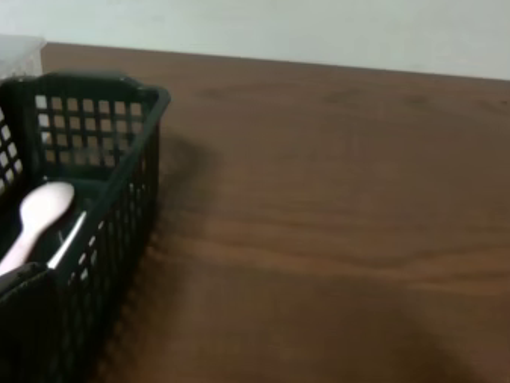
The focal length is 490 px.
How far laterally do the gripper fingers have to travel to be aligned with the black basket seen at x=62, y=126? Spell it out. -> Left: one hundred sixty-nine millimetres.
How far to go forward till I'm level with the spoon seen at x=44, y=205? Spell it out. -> Two hundred twenty-four millimetres.
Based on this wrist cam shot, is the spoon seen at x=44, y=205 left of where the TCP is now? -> Yes.
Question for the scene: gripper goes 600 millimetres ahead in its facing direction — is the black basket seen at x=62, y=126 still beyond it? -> No.
